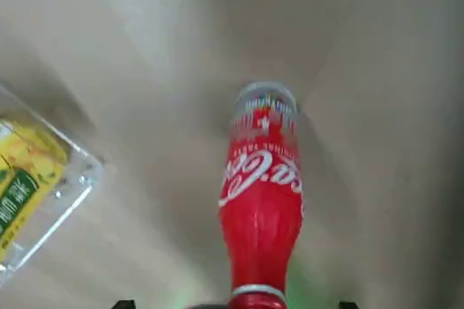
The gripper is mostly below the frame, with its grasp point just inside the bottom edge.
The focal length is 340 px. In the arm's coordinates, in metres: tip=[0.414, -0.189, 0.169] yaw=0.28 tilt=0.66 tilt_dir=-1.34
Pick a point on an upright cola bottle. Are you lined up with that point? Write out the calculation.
Upright cola bottle: at (261, 231)
Where the gripper would land if lowered vertically: (241, 280)
Gap right in the image ≈ 0.008 m
Gap up in the image ≈ 0.004 m
Image right, in the arm's axes = (cos(yaw), sin(yaw)) = (cos(0.28), sin(0.28)) = (0.961, 0.276)
Image up, in the arm's axes = (-sin(yaw), cos(yaw)) = (-0.276, 0.961)
Move = gap right × image right + gap up × image up = 0.008 × (0.961, 0.276) + 0.004 × (-0.276, 0.961) = (0.007, 0.006) m
New position = tip + move = (0.414, -0.189) + (0.007, 0.006) = (0.421, -0.183) m
Length of the move = √(0.007² + 0.006²) = 0.009 m
Lined up (within 0.02 m)? 0.009 < 0.02, so yes
